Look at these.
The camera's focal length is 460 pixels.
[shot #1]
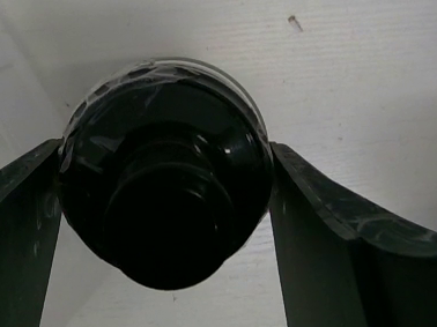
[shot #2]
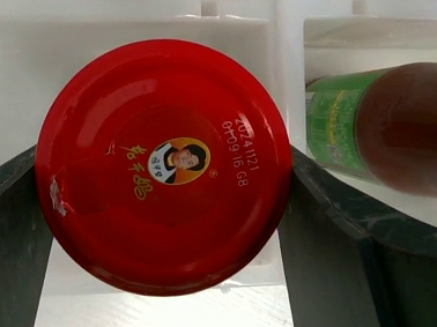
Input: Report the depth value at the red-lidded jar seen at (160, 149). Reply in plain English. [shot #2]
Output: Around 11.6 cm.
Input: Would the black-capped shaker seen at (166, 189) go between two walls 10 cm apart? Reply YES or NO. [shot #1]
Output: YES
